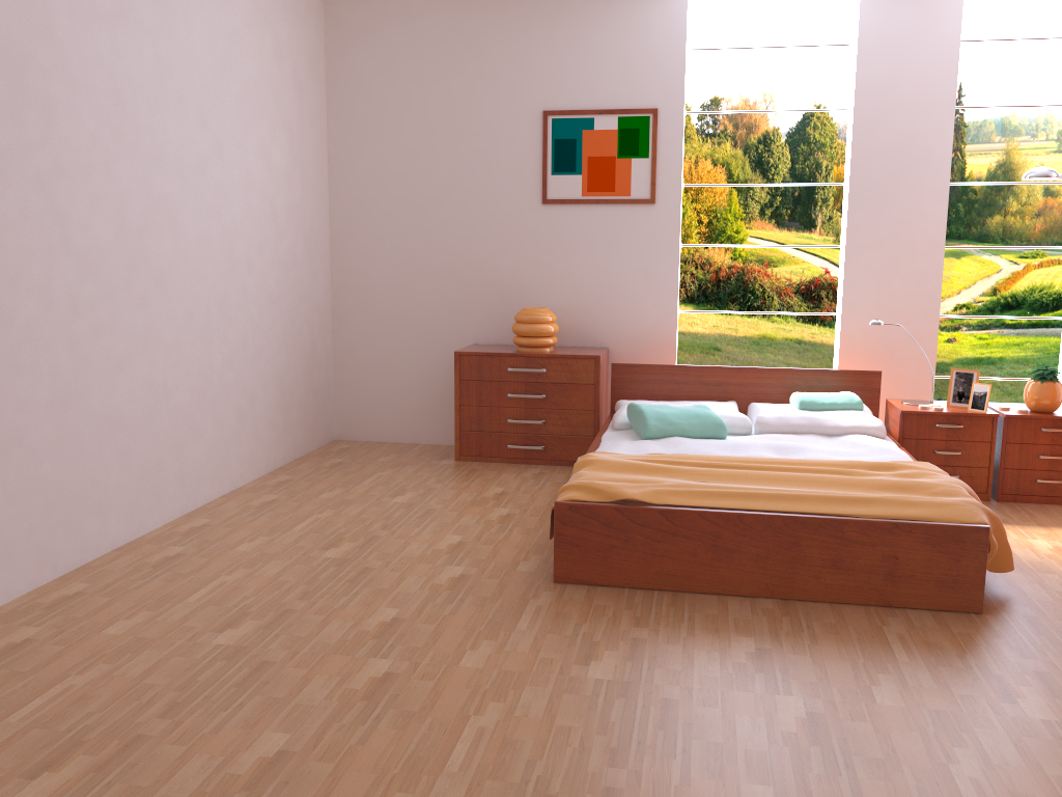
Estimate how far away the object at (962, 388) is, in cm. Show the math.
Edge pixels: (962, 369), (962, 408)
Actual size: about 19.4 cm
Size in the image = 408 - 369 = 39 px
Focal length: about 920 px
Distance from the camera = focal length * actual size / size in the image = 920 * 19.4 / 39 = 457.6 cm
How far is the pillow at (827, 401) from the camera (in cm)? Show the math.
Edge pixels: (789, 401), (862, 401)
Actual size: about 37.1 cm
Size in the image = 862 - 789 = 73 px
Distance from the camera = focal length * actual size / size in the image = 920 * 37.1 / 73 = 467.6 cm
